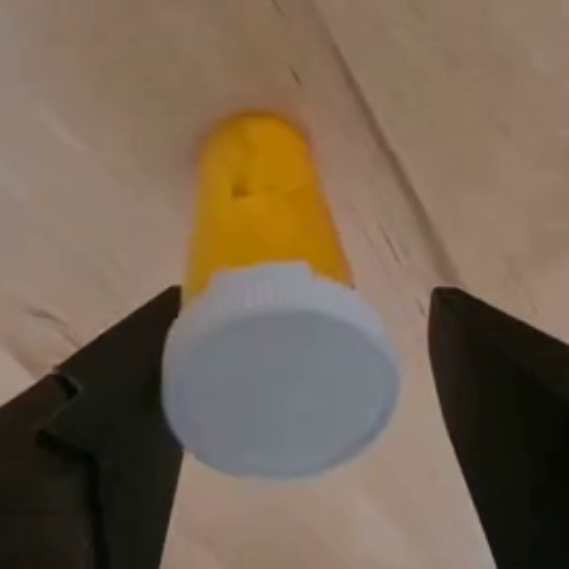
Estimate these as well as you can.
1. The white cap — how wide is it in reality (millimetres)?
25
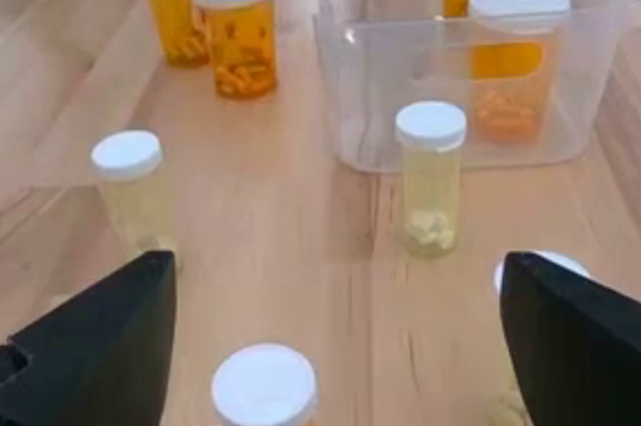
2. The bottle seen at x=431, y=124 — how wide is it in reality (millimetres)?
21
